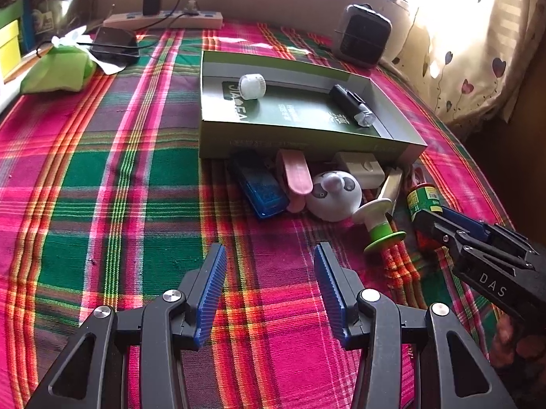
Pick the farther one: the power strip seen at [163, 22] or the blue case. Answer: The power strip
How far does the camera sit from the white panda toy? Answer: Approximately 0.167 m
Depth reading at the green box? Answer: Approximately 0.183 m
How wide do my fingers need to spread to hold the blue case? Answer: Approximately 0.024 m
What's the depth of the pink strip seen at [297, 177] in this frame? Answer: Approximately 0.164 m
